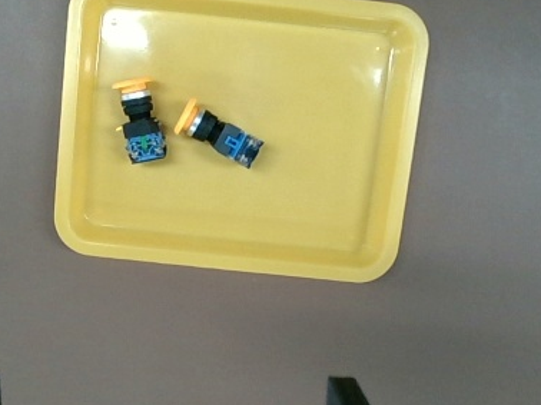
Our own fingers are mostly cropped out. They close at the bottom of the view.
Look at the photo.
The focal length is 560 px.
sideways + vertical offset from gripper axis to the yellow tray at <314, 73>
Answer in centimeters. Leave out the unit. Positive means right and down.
[12, -13]
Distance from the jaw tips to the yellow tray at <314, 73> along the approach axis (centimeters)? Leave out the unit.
40
